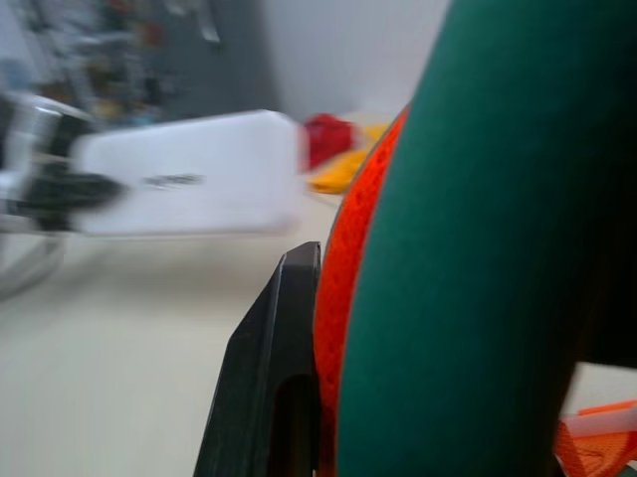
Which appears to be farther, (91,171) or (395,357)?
(91,171)

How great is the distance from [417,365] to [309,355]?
18 mm

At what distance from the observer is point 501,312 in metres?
0.046

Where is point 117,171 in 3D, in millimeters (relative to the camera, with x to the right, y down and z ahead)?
(-140, -48, 279)

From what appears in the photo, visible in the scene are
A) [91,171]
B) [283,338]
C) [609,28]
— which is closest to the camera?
[609,28]

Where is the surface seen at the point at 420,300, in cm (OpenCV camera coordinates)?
(1.3, 0.8, 4.9)

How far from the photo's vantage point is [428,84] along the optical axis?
0.167 ft

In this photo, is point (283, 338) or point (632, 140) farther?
point (283, 338)

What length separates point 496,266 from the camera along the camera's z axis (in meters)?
0.046

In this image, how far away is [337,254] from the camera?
2.38 inches

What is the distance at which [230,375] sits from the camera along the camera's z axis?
64mm

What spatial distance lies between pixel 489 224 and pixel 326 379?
32 millimetres

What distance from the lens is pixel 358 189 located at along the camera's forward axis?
62 millimetres

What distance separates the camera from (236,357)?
6.6 centimetres

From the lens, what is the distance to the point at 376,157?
62 millimetres

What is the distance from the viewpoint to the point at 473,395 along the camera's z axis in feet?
0.158

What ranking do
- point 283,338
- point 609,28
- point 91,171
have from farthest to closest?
point 91,171, point 283,338, point 609,28

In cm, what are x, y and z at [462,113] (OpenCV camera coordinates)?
(1.8, -1.5, 4.7)

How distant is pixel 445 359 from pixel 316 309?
21 millimetres

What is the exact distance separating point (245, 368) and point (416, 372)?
0.092ft

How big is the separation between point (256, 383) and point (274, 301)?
1.6 centimetres

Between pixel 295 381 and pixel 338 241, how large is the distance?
0.86 inches
